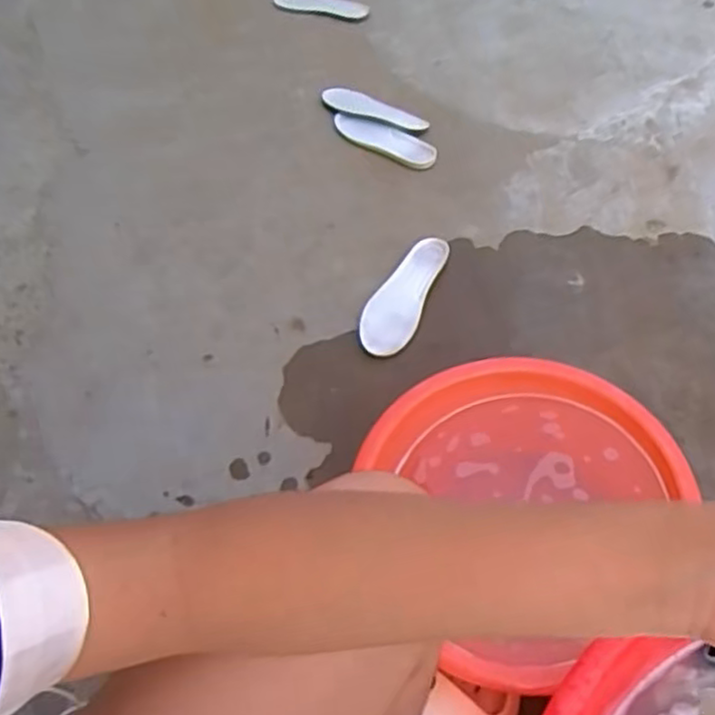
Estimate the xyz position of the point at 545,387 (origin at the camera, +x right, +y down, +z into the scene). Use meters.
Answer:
(0.226, 0.035, 0.818)

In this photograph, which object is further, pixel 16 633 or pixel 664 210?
pixel 664 210

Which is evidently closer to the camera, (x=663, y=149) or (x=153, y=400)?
(x=153, y=400)

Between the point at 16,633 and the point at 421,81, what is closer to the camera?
the point at 16,633

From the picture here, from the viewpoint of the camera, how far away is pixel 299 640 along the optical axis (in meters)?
0.299

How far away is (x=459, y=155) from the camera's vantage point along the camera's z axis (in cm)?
126.2

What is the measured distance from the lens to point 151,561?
29.9 cm

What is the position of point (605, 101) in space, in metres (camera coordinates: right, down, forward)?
(0.480, -0.494, 1.305)

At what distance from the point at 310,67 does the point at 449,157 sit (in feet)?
1.477

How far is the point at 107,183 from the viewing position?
4.413 feet

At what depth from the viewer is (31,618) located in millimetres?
258

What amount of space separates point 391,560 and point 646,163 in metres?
1.116

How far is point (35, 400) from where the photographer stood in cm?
107.2

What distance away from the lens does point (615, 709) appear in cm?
60.3

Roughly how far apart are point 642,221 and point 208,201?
2.460 feet

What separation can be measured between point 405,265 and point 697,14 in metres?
0.951

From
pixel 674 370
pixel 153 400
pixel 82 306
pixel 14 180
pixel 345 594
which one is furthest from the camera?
pixel 14 180

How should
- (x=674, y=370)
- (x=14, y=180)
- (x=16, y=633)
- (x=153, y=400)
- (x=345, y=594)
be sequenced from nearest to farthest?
(x=16, y=633) < (x=345, y=594) < (x=674, y=370) < (x=153, y=400) < (x=14, y=180)

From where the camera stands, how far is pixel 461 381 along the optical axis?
82.5 centimetres

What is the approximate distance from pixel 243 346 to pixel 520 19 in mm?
996

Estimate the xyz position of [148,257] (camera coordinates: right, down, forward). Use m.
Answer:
(-0.341, -0.167, 1.213)

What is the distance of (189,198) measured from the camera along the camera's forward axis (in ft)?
4.242

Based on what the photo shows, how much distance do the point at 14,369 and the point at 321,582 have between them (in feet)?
3.141
